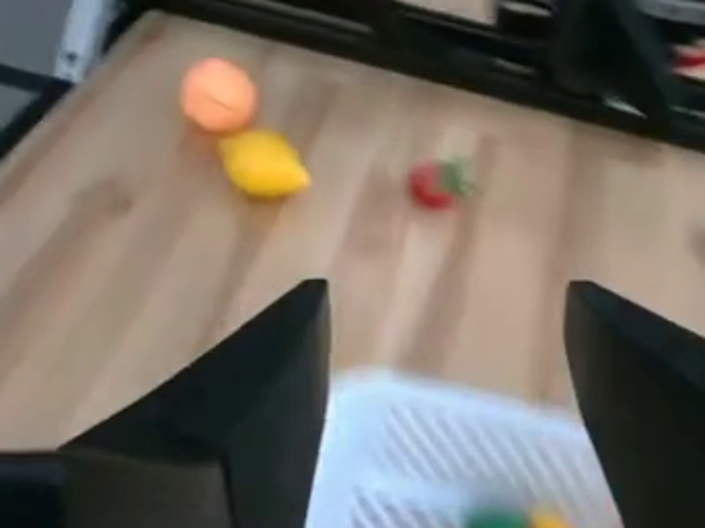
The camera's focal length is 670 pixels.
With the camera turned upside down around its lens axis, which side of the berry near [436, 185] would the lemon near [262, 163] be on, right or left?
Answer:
right
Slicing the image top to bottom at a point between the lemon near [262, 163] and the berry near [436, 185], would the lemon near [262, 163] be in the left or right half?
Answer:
left
